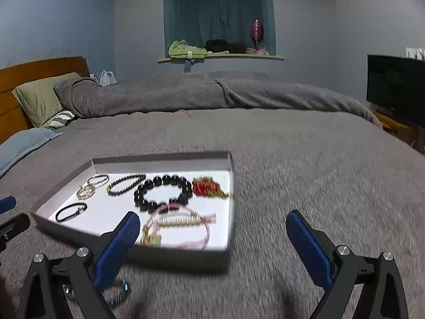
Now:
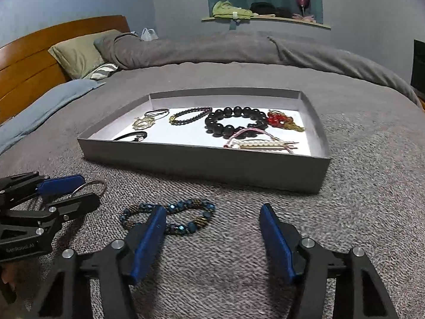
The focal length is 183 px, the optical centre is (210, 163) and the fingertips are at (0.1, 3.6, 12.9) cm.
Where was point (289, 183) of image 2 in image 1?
[198, 266]
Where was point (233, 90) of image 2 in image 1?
[166, 156]
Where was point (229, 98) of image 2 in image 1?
[163, 163]
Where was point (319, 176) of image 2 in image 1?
[224, 260]
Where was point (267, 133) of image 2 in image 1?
[187, 207]
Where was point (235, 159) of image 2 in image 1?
[148, 252]
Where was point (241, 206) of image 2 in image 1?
[151, 288]
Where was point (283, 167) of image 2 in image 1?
[188, 257]
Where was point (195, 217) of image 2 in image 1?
[115, 294]
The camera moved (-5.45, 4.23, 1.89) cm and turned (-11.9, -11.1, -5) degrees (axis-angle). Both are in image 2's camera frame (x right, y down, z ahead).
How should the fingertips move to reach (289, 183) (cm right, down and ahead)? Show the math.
In image 1: (198, 266)
Lens distortion: too large to triangulate
Estimated depth ~ 13.4 cm
Right of the camera ~ 6.2 cm
Down from the camera ~ 1.6 cm
Offset = (right, down, depth) - fingertips = (6.2, 1.6, 13.4) - (0.1, 3.6, 12.9) = (6.1, -2.0, 0.5) cm
Would closing now pinch that exact spot? no
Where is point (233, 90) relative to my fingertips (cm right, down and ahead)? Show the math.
In image 1: (166, 156)
Lens distortion: too large to triangulate
Estimated depth ~ 28.7 cm
Right of the camera ~ 3.8 cm
Down from the camera ~ -12.2 cm
Offset = (right, down, depth) - fingertips = (3.8, -12.2, 28.7) - (0.1, 3.6, 12.9) = (3.7, -15.8, 15.8) cm
Would closing now pinch that exact spot? no
